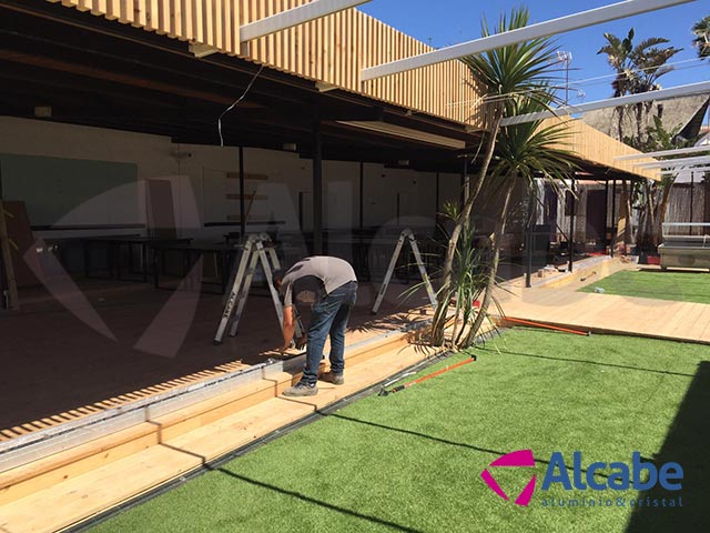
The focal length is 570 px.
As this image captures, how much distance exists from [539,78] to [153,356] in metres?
5.17

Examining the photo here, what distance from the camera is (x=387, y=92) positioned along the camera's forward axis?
17.7ft

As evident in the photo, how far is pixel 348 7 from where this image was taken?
10.9 feet

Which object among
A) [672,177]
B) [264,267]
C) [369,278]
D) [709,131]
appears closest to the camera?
[264,267]

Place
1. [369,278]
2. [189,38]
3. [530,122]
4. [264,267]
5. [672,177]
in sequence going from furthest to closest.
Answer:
[672,177]
[369,278]
[530,122]
[264,267]
[189,38]

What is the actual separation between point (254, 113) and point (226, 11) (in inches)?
104

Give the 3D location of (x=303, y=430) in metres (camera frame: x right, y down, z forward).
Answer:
(-0.38, 1.20, 4.16)

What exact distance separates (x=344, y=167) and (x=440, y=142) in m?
7.38

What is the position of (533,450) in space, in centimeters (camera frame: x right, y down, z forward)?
(121, 124, 383)

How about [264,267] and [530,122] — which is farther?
[530,122]

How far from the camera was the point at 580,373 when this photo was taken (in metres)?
5.61

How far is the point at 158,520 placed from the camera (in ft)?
9.71

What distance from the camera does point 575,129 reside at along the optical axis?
34.3 ft

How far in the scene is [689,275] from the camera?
1402cm

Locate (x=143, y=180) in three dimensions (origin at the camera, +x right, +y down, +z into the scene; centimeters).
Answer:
(-397, -161, 1062)

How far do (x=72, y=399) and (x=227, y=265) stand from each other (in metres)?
5.21

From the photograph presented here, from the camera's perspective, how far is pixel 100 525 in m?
2.91

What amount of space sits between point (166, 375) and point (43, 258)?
5.73m

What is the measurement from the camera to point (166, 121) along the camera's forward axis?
7.33 metres

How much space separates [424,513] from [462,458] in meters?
0.75

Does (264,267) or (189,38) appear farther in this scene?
(264,267)

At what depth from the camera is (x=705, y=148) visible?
1032 cm

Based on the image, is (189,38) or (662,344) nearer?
(189,38)
